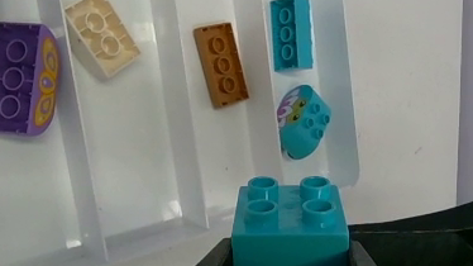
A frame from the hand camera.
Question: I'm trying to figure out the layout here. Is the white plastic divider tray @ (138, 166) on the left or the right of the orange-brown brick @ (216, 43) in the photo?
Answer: Left

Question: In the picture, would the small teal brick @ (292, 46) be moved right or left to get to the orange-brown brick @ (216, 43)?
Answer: Left

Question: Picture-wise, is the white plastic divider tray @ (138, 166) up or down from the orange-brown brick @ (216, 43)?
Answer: Down

